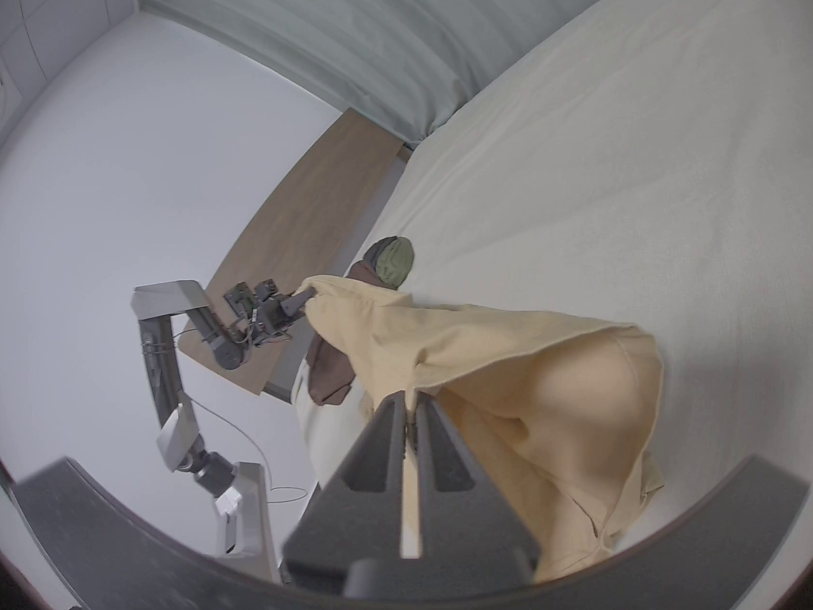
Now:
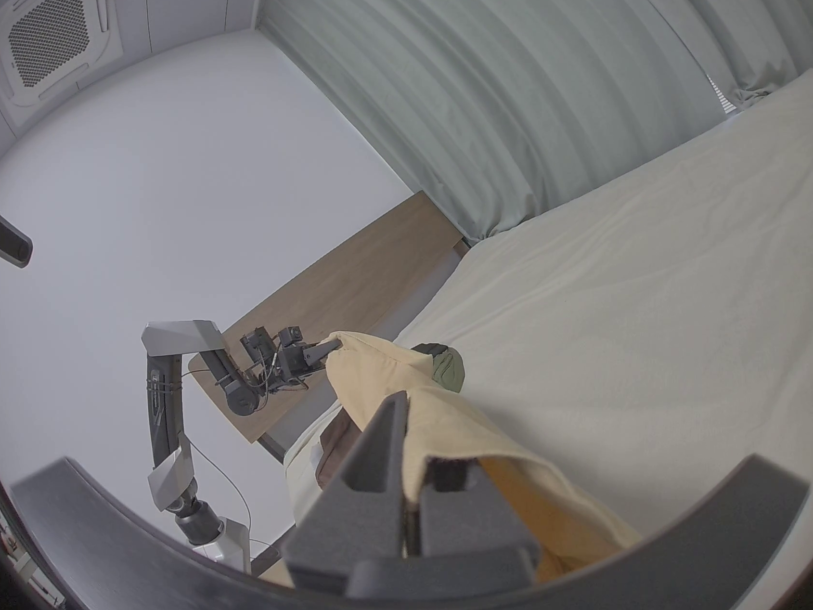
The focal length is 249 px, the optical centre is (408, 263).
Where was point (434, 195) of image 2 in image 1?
[362, 108]
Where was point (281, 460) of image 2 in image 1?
[289, 400]
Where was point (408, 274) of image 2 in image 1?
[356, 191]
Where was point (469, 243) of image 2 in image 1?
[411, 147]
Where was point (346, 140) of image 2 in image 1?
[260, 82]
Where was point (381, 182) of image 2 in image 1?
[306, 111]
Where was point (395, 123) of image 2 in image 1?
[303, 47]
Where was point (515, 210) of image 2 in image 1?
[446, 100]
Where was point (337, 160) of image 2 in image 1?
[256, 103]
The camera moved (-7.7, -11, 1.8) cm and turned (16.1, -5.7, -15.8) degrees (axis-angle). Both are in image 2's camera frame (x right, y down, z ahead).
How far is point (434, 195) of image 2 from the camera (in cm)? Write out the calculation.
Match in image 1: (362, 108)
Lens distortion: too large to triangulate
Depth by eye ≈ 147.4 cm
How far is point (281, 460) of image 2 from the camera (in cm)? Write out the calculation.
Match in image 1: (289, 400)
Lens distortion: too large to triangulate
Depth by eye ≈ 72.8 cm
